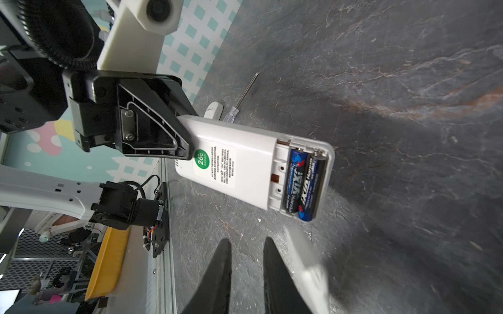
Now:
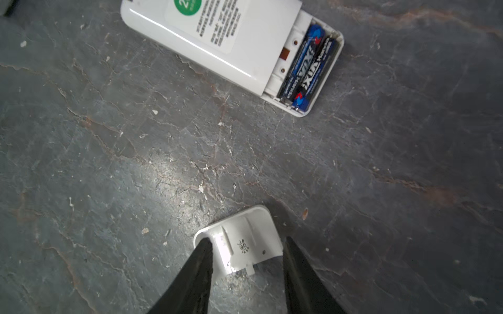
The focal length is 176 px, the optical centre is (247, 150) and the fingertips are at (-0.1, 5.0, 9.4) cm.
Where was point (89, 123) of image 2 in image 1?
[227, 228]
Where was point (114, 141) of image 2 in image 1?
[238, 241]
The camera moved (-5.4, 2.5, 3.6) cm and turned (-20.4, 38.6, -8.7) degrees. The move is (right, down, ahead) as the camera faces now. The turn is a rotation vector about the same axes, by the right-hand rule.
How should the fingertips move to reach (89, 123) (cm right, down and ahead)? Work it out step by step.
Same point in image 1: (227, 228)
Lens distortion: small, but non-square pixels can throw off triangulation
Depth by eye ~ 15.6 cm
Right of the camera ~ -14.0 cm
Down from the camera ~ -2.2 cm
From the fingertips = (right, down, depth) - fingertips = (-14.0, -2.2, 15.6) - (-0.1, 5.0, 9.4) = (-13.9, -7.2, 6.2) cm
Between the fingers? no
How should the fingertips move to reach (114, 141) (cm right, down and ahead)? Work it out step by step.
Same point in image 1: (238, 241)
Lens distortion: small, but non-square pixels can throw off triangulation
Depth by eye ~ 15.0 cm
Right of the camera = (x - centre x) * depth / focal length = (114 - 247) * 15.0 / 176 = -11.3 cm
Down from the camera = (y - centre y) * depth / focal length = (141 - 150) * 15.0 / 176 = -0.8 cm
From the fingertips = (right, down, depth) - fingertips = (-11.3, -0.8, 15.0) - (-0.1, 5.0, 9.4) = (-11.2, -5.8, 5.6) cm
Between the fingers? no
